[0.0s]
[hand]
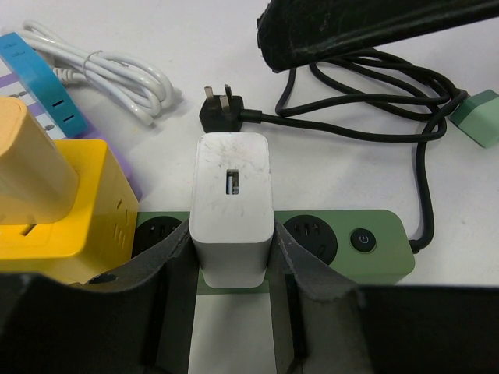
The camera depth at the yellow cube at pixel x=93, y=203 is 12.7 centimeters.
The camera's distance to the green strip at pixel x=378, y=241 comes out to 19.2 centimeters.
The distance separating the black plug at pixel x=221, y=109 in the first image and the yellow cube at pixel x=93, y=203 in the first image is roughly 15.9 centimeters.
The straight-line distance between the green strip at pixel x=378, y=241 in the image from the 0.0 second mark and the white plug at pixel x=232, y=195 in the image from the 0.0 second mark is 11.9 centimeters.
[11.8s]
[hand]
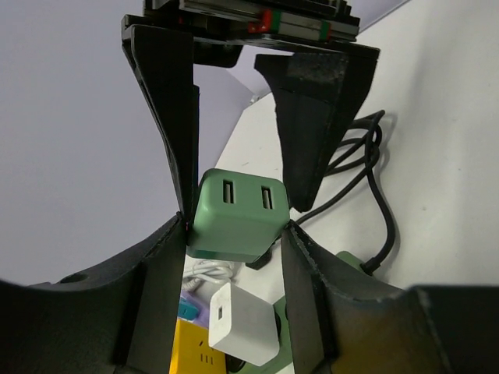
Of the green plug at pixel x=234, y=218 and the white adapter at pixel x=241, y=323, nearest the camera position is the green plug.
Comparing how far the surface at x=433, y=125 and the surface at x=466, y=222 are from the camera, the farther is the surface at x=433, y=125.
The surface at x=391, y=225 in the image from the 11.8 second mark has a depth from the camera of 28.1 centimeters.
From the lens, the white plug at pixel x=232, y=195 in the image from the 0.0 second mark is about 11.9 centimeters away.
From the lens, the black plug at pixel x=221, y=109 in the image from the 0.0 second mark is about 26.2 centimeters away.
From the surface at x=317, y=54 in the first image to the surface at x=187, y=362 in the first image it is 11.3 centimeters.
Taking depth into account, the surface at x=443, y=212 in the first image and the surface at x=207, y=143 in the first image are 20.8 centimeters apart.
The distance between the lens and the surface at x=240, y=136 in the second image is 78.3 centimeters.
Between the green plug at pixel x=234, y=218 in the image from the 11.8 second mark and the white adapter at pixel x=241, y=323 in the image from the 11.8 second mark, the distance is 16.4 centimeters.
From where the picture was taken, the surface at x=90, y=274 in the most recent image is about 8.0 centimeters away.
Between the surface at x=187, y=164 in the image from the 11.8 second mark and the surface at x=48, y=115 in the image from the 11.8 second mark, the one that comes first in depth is the surface at x=187, y=164 in the image from the 11.8 second mark.
